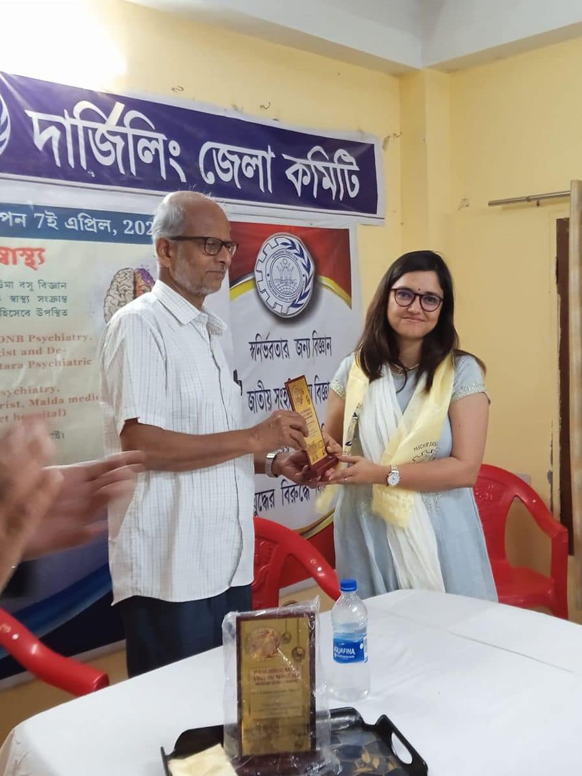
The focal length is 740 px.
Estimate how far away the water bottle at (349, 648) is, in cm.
134.9
